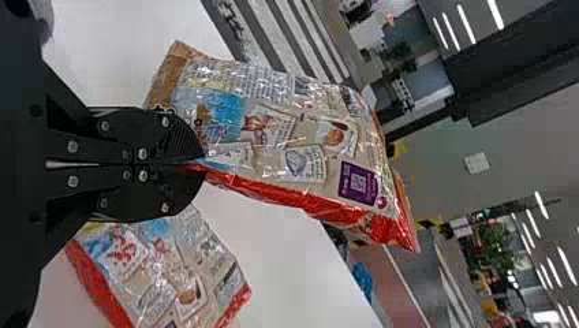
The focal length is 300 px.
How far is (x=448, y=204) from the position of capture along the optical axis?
7.003ft

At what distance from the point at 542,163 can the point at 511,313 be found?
8.965 meters

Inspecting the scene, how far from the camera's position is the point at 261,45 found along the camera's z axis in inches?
107.84

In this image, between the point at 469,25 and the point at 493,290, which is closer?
the point at 469,25

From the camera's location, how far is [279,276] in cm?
51.8

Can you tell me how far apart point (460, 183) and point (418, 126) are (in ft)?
3.369

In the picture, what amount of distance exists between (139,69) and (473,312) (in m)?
9.214

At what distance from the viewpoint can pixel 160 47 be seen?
43.4 cm

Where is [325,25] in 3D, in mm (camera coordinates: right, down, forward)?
(628, -2742, 5896)

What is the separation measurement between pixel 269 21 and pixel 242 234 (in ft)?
10.405

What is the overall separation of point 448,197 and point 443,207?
8.6cm

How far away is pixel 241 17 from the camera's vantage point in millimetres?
2598

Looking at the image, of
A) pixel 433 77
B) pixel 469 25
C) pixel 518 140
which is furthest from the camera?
pixel 433 77

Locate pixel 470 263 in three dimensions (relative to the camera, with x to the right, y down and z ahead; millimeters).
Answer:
(4983, 2841, 8321)

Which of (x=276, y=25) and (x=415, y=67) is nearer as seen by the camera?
(x=276, y=25)

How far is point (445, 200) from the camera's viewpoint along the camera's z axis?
2.132m

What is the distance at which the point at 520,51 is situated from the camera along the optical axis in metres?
1.175

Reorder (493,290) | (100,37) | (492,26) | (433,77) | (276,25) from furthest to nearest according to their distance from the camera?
(433,77) → (493,290) → (492,26) → (276,25) → (100,37)

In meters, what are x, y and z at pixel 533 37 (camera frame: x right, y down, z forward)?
(0.942, -0.493, 1.159)

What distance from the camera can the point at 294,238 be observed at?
60.5 cm

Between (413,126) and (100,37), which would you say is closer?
(100,37)

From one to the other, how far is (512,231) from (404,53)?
8.077m

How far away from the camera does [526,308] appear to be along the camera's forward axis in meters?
8.195
